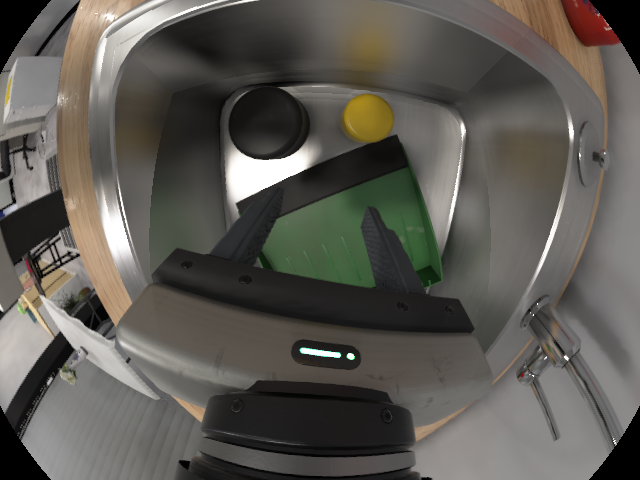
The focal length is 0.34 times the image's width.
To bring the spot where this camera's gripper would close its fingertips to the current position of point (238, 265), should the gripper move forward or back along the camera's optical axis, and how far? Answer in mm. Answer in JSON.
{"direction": "back", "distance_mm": 129}

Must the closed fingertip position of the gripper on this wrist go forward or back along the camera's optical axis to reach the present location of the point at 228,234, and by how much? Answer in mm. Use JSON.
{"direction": "back", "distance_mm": 93}

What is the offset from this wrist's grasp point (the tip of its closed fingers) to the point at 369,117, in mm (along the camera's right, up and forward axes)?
(48, 96, -9)

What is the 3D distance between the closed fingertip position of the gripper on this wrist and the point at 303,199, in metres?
0.085

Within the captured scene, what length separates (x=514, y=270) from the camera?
168mm

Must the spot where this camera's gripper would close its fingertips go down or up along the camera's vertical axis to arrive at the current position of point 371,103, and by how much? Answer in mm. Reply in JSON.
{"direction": "up", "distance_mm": 110}

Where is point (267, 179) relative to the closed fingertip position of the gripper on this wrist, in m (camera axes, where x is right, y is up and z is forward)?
(-0.074, 0.051, 0.073)

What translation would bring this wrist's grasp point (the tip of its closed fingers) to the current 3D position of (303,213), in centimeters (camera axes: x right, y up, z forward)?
(-2.6, 0.6, 8.8)

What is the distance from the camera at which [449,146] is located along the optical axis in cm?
24.9

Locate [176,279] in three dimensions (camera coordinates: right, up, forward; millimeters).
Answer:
(-49, -14, 63)

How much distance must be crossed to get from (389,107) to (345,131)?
0.196 feet

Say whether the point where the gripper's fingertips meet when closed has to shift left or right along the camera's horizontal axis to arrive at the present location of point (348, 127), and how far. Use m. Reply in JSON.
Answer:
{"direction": "right", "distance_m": 0.026}

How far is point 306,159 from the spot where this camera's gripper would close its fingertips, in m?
0.097

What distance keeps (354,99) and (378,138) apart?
0.049 m

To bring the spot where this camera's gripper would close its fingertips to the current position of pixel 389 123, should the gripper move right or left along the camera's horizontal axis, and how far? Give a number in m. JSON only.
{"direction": "right", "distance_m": 0.070}

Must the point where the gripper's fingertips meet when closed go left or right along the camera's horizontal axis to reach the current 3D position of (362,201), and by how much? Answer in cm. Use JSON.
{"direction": "right", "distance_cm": 5.4}

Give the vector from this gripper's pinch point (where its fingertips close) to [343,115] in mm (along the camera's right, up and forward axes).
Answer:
(21, 101, -4)

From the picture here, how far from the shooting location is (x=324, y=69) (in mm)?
180

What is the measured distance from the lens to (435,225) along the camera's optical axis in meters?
0.301

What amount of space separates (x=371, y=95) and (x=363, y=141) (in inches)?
2.05
